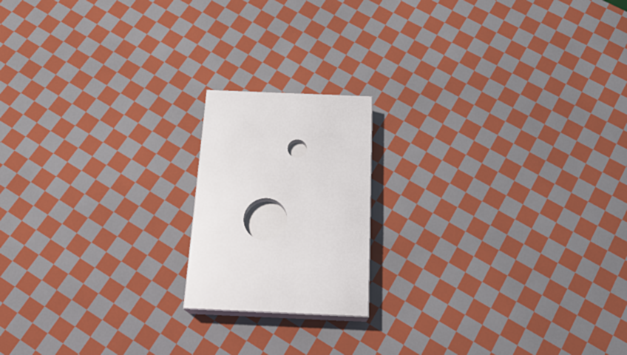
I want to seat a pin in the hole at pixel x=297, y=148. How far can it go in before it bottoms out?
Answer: 0.4 centimetres
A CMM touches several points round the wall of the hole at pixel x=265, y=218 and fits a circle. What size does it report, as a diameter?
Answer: 1.9 centimetres
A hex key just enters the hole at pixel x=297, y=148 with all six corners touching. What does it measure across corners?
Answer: 0.9 centimetres
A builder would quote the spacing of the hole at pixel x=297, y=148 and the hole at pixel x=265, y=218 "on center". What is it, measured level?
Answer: 3.5 centimetres
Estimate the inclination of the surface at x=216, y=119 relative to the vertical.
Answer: 90 degrees
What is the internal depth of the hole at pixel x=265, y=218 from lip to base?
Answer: 0.5 centimetres
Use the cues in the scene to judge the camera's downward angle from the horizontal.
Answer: 71 degrees
